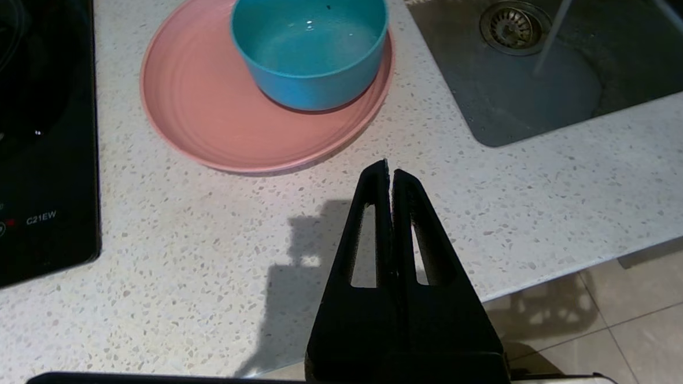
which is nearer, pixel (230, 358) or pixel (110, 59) Pixel (230, 358).
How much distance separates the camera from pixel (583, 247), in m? 0.251 m.
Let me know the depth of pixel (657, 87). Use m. 0.300 m.
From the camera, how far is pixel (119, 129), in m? 0.315 m.
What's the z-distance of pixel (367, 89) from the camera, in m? 0.303 m.
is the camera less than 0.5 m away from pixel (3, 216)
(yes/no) Yes.
